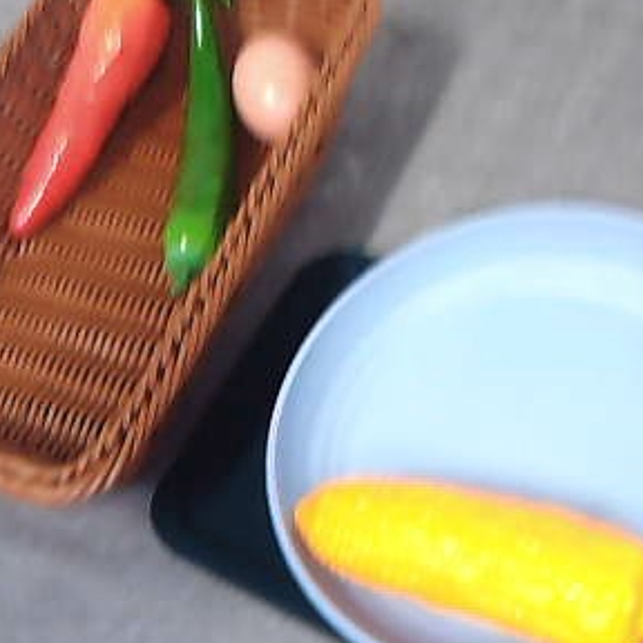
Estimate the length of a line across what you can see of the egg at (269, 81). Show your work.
Physical span ≈ 5.2 cm
Edge pixels: (246, 128), (292, 36)
Span in the image = √((292 - 246)² + (128 - 36)²) = 103 px
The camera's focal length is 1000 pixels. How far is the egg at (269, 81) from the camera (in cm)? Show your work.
Distance from the camera = focal length · physical span / span in the image = 1000 · 5.2 / 103 = 50.5 cm
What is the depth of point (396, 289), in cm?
42.6
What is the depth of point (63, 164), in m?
0.501
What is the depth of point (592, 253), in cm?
41.0
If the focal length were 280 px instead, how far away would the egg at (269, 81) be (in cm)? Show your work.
Distance from the camera = focal length · physical span / span in the image = 280 · 5.2 / 103 = 14.1 cm
